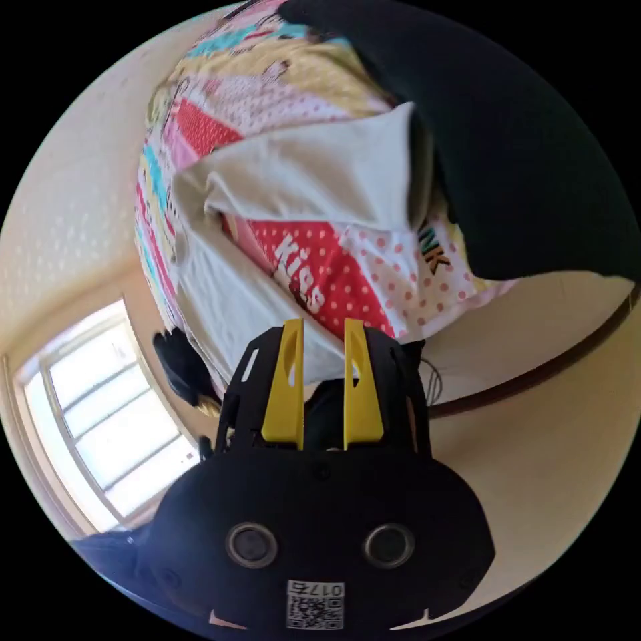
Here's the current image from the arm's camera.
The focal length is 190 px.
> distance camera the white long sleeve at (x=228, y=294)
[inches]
14.1 in
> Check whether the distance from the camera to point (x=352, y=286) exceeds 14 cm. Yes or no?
yes
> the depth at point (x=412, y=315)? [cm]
15.9 cm
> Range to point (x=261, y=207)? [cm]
20.1 cm
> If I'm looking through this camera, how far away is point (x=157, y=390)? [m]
1.302 m
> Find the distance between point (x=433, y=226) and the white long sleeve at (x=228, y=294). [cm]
36.9 cm
